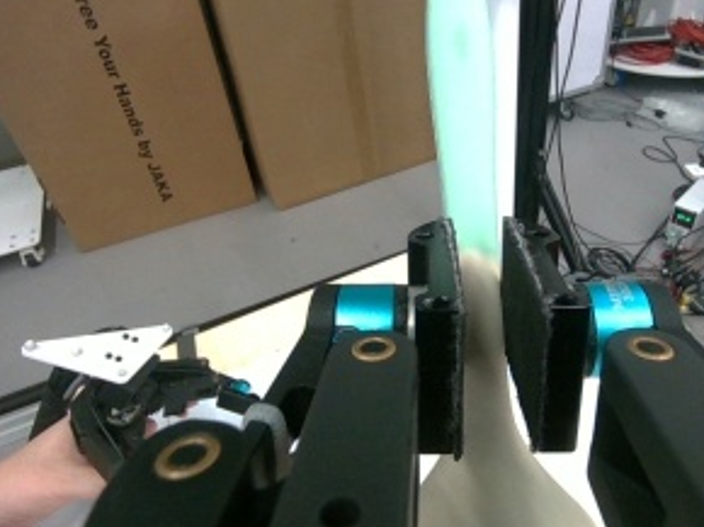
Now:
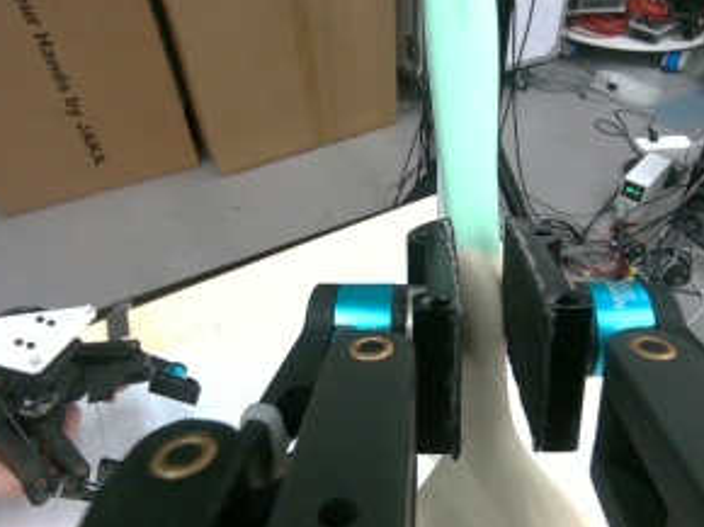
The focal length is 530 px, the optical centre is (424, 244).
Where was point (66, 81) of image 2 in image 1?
[140, 126]
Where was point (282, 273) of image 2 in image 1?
hidden
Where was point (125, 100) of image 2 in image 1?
[190, 142]
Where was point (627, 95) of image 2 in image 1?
[676, 122]
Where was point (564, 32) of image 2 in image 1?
[609, 62]
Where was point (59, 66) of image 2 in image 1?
[134, 113]
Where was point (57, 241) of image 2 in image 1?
[127, 273]
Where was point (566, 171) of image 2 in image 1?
[614, 199]
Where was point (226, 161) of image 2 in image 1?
[282, 196]
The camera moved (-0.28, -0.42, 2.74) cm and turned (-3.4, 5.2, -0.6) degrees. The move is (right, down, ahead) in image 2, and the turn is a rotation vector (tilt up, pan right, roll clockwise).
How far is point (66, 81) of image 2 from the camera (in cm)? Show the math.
In image 1: (140, 126)
Lens distortion: small
Without the rotation = (140, 126) rotated by (3.4, -5.2, 0.6) degrees = (71, 81)
Disparity in x = 71 − 66 = 5 px, too small to triangulate
Depth by eye ≈ 153.3 cm
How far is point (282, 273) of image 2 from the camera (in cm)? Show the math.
In image 1: hidden, so can't triangulate
Depth by eye ≈ 63.1 cm
